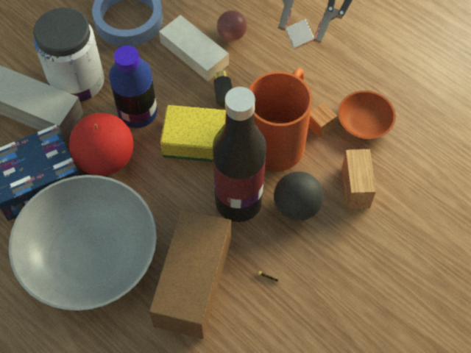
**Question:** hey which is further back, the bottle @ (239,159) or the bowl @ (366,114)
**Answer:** The bowl

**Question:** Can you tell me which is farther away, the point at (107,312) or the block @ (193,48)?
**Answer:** The block @ (193,48)

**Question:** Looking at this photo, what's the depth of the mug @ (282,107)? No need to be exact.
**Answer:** 101 cm

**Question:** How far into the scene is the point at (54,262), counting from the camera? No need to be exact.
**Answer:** 94 cm

